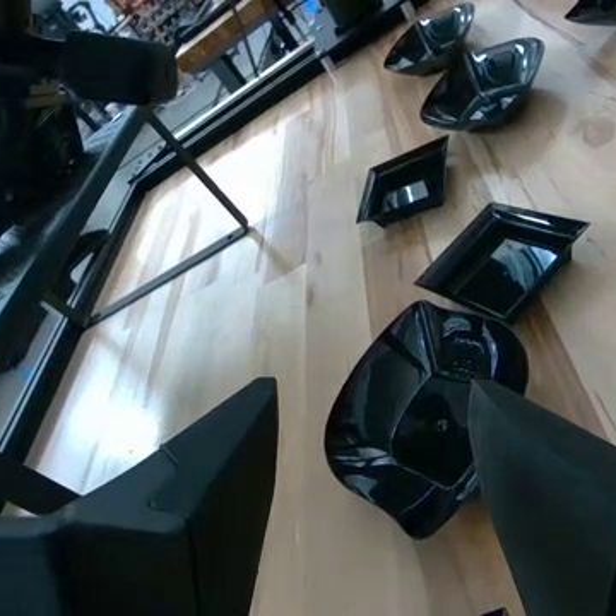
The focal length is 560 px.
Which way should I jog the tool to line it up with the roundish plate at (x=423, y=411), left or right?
right
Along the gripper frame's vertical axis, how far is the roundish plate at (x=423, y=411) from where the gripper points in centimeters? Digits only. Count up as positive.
-6.5
